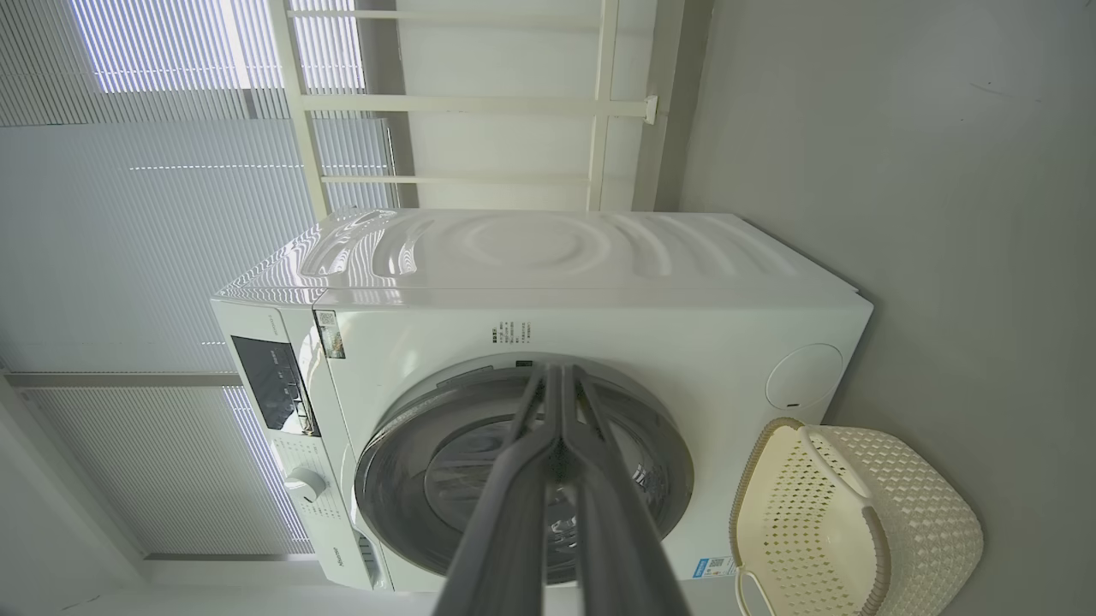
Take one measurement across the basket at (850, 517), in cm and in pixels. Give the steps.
Physical span ≈ 28.7 cm
Edge pixels: (731, 517), (975, 517)
Apparent span = 975 − 731 = 244 px
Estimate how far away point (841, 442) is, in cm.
44.7
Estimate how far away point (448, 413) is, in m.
0.498
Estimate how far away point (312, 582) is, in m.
2.059
